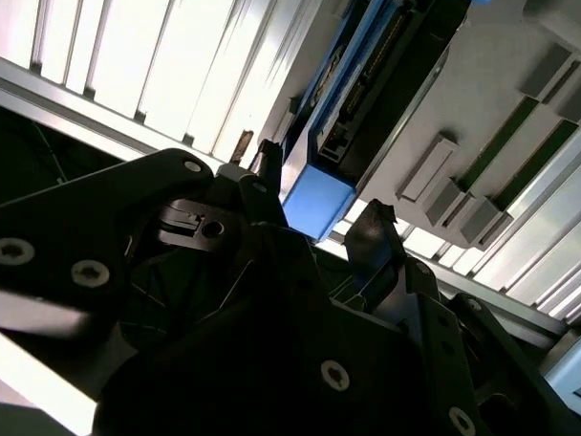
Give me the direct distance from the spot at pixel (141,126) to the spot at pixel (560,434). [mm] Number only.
296
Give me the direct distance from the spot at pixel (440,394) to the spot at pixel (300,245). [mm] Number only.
43
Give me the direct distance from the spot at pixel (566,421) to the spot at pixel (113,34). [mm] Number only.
308
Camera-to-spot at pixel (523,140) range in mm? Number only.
275
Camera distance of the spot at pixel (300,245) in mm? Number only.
92
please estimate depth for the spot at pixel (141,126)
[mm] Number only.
291
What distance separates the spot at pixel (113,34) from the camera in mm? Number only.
259
